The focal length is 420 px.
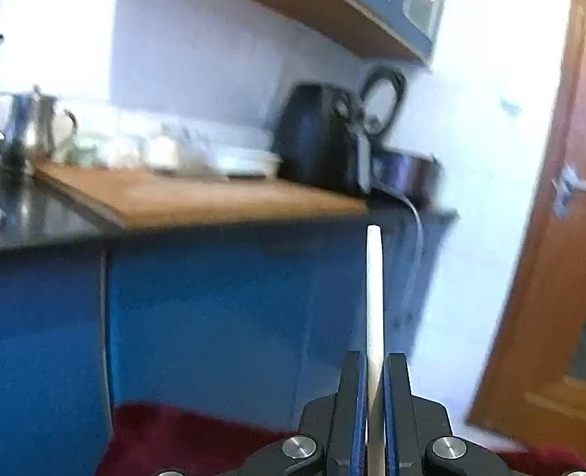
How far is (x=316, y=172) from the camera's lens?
109.1 centimetres

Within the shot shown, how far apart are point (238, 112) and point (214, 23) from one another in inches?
11.15

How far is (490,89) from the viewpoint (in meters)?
1.32

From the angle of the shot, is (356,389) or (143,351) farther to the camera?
(143,351)

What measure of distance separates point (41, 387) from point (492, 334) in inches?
55.32

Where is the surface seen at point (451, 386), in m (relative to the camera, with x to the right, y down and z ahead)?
(0.599, 0.578, 1.476)

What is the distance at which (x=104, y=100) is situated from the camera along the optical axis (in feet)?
2.93

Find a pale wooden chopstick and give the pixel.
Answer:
(375, 292)

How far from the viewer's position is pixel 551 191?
1.19 metres

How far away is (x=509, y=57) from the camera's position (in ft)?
4.14

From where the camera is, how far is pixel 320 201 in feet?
2.73

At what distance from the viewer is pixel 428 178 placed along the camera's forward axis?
1.32m

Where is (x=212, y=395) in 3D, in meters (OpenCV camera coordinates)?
(-0.149, 0.271, 0.697)

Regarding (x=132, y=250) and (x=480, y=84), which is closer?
(x=132, y=250)

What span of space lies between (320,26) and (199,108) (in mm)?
506

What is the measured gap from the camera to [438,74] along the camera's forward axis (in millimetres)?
1428

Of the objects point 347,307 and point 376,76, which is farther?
point 376,76

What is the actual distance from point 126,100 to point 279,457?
1027mm
